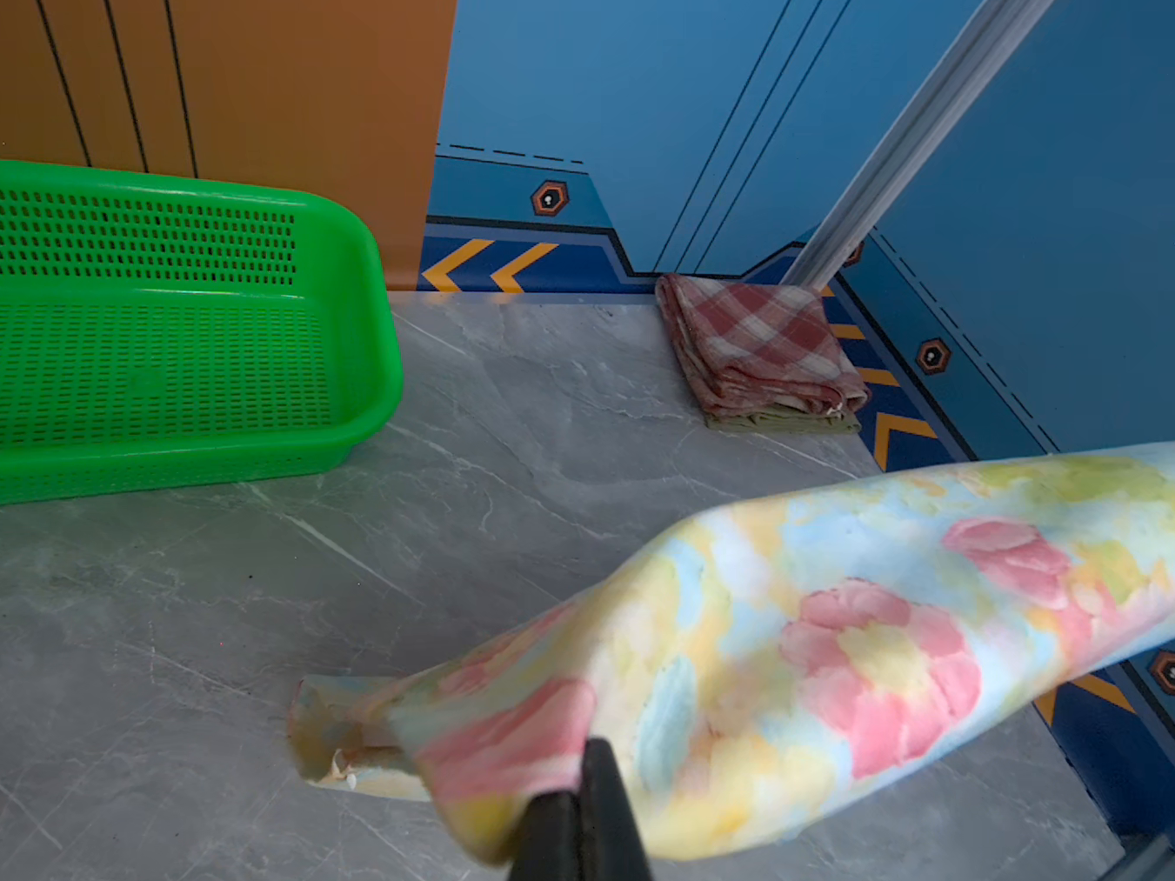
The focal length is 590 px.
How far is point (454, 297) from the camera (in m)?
0.68
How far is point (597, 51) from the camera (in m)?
0.55
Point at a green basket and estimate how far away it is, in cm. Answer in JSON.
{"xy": [36, 331], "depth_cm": 48.2}
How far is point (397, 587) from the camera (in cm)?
47.5
